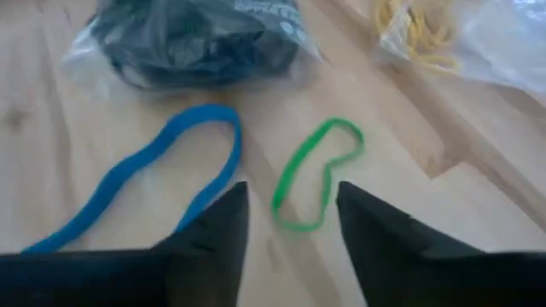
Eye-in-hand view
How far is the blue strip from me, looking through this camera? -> Its depth is about 17.4cm.
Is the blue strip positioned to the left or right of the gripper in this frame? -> Going by the photo, left.
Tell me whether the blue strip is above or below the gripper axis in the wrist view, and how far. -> 1.8cm up in the tool frame.
